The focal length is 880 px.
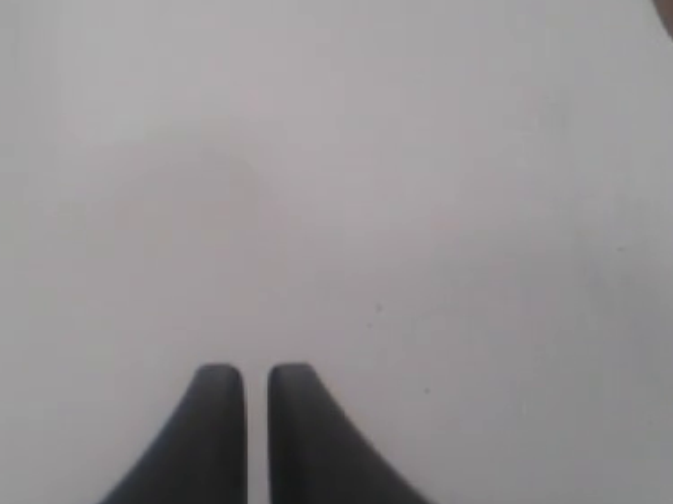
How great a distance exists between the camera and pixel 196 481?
8.2 cm

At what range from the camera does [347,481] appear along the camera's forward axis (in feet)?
0.28

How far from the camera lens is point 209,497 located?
0.08 metres

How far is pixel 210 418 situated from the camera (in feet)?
0.32

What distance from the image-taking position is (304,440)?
92 millimetres
